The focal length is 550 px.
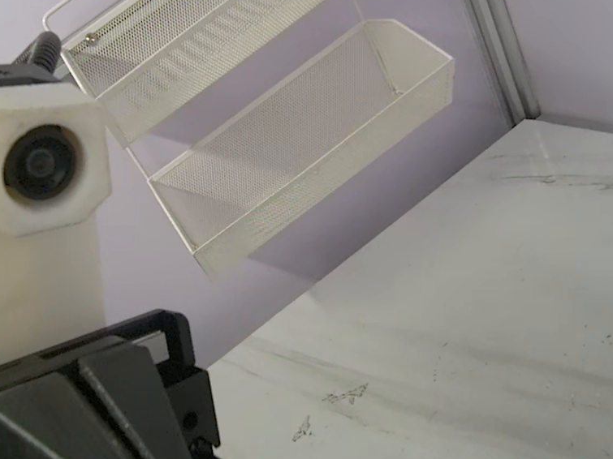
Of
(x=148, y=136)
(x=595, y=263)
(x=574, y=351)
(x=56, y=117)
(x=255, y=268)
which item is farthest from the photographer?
(x=255, y=268)

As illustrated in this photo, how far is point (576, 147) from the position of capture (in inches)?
27.74

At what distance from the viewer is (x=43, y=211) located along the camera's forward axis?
5.31 inches

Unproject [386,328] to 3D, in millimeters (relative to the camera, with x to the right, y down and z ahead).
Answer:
(78, 97, 615)

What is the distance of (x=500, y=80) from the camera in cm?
80.6

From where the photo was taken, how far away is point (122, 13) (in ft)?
1.798

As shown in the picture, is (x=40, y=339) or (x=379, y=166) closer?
(x=40, y=339)

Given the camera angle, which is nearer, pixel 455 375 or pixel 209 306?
pixel 455 375

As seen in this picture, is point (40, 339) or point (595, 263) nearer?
point (40, 339)

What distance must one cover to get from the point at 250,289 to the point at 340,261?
134 millimetres

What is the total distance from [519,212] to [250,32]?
14.11 inches

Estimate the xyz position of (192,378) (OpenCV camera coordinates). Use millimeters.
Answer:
(-41, 47, 186)

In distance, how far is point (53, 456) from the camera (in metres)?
0.116

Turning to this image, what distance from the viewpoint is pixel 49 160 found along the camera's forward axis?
0.132 metres

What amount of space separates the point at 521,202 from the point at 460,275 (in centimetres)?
11.6

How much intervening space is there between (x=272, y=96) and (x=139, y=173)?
0.181 meters

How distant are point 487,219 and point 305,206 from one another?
0.729 ft

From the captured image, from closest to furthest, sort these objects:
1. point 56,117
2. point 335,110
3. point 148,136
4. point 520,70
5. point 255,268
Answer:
point 56,117 < point 148,136 < point 335,110 < point 255,268 < point 520,70

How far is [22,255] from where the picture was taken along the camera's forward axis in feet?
0.461

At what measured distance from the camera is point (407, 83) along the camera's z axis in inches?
26.63

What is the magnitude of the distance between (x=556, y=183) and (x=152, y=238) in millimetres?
468

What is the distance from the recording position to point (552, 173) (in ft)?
2.263

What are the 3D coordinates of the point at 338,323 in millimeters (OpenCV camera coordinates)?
(29, 100, 653)
